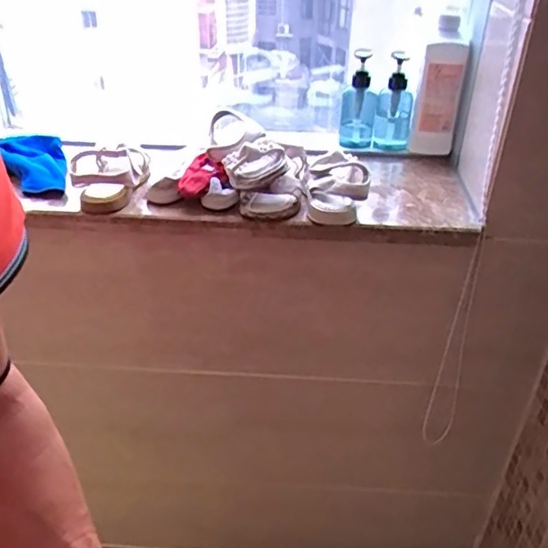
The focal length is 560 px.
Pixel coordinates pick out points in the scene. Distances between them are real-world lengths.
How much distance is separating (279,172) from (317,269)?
16.0 centimetres

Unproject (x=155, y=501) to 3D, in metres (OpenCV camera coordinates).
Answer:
(-0.234, 0.449, 1.112)

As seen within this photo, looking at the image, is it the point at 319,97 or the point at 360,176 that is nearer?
the point at 360,176

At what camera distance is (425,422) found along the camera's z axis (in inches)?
37.62

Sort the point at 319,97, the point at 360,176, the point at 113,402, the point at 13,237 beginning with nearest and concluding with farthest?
the point at 13,237
the point at 360,176
the point at 113,402
the point at 319,97

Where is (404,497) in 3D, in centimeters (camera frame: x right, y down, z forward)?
(24.8, 42.3, 106.8)

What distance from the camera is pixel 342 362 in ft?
2.991

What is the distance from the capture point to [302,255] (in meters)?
0.784

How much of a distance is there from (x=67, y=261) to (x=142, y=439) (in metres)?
0.387

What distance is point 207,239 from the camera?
767 millimetres

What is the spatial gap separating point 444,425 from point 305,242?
42.8 centimetres

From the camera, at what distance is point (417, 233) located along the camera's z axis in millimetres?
753

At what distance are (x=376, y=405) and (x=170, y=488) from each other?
1.465 feet

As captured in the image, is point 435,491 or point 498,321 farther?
point 435,491

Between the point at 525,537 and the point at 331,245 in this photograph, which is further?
the point at 525,537

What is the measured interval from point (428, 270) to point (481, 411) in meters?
0.352

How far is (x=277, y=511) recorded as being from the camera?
1110 mm

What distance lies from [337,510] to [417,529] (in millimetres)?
173

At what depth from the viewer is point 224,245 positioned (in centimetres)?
77.6

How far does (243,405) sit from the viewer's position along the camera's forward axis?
3.232 ft

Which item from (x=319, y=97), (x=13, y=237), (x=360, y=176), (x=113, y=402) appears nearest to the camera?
(x=13, y=237)

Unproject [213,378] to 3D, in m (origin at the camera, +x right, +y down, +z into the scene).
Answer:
(-0.102, 0.176, 0.947)

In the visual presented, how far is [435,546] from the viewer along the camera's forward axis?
3.825 ft
